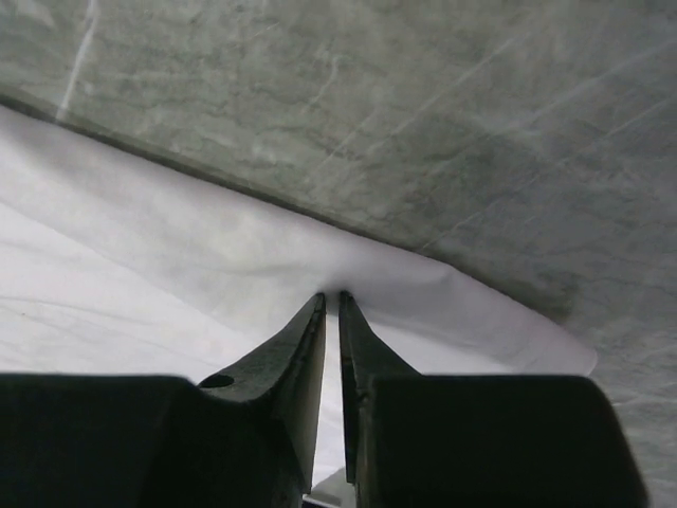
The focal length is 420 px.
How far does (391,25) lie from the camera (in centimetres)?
8.1

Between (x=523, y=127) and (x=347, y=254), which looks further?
(x=347, y=254)

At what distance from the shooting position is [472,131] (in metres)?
0.09

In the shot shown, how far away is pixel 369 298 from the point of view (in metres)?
0.14

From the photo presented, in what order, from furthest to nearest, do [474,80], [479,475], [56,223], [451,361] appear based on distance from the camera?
1. [451,361]
2. [56,223]
3. [474,80]
4. [479,475]

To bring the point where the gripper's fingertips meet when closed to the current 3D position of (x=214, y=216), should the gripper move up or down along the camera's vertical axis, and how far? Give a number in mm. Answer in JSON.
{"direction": "up", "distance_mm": 29}

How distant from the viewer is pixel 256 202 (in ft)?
0.40

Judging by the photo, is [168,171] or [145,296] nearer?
[168,171]

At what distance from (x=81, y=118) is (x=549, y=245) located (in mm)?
132

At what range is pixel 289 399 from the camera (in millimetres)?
77

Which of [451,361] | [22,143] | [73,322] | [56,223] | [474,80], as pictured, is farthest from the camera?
[73,322]

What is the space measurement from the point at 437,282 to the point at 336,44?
7.6cm

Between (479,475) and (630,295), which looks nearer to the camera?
(479,475)

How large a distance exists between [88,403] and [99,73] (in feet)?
0.31

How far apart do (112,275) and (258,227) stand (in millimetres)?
78

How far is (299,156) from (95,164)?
0.06 m

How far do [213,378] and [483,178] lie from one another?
0.08 metres

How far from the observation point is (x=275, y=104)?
0.10m

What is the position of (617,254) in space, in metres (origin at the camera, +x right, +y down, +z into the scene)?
(0.074, 0.001, 0.112)

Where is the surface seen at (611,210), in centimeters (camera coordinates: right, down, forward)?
(6.6, -1.0, 10.2)

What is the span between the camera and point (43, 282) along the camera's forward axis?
17.8cm

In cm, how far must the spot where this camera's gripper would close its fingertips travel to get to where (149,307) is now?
8.5

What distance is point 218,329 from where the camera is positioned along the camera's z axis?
182 millimetres

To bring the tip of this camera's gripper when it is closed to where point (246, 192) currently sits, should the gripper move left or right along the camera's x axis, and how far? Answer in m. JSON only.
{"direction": "left", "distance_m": 0.024}

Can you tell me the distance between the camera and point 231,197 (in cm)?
12.2

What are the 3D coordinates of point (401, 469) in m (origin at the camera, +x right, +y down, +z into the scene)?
(0.004, 0.016, 0.030)

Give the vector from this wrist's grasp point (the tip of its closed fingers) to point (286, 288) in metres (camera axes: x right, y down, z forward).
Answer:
(-0.017, -0.005, 0.002)
